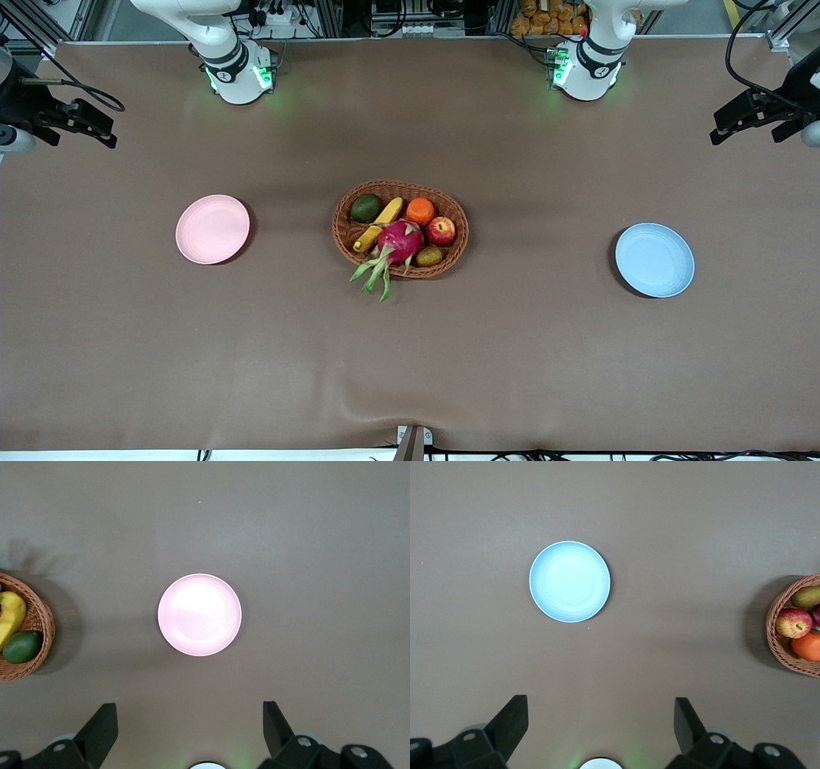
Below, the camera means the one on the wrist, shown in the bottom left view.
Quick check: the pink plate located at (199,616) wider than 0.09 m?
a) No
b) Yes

b) Yes

